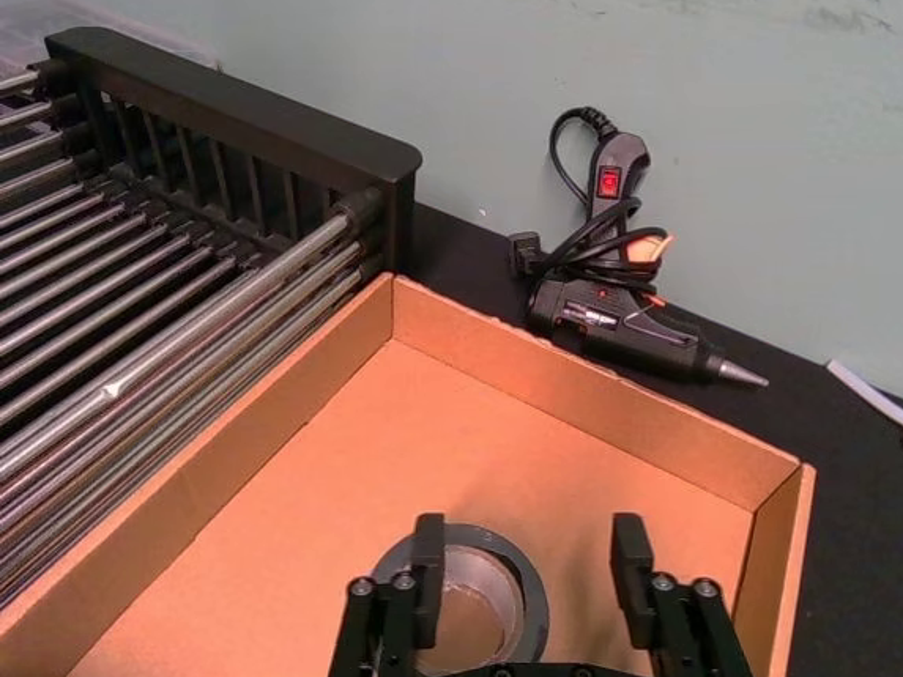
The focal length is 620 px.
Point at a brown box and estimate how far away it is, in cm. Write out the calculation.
Location: (197, 605)
Opposite edges: (133, 497), (810, 497)
Apparent span = 810 − 133 = 677 px
Physical span ≈ 23.4 cm
Distance from the camera = focal length × physical span ÷ apparent span = 620 × 23.4 ÷ 677 = 21.4 cm
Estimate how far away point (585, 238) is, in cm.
29.7
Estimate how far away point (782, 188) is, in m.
0.293
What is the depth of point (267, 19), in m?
0.380
